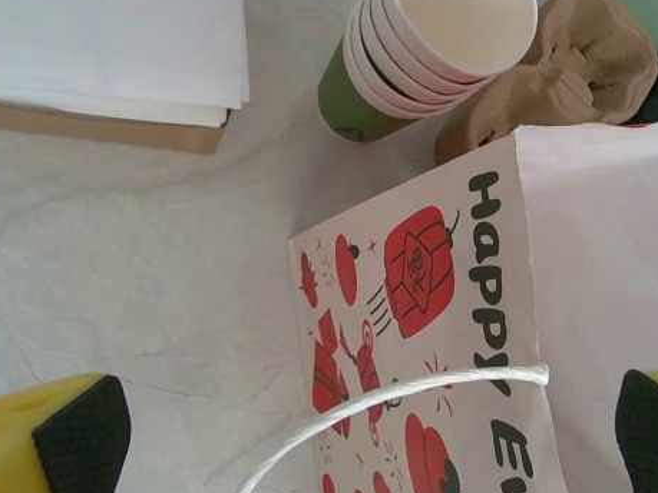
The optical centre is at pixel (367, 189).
Q1. Report the vector from the camera to the white cup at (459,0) as three numbers in cm, with axes x right, y down, z forward.
A1. 5.4, -11.0, 32.8

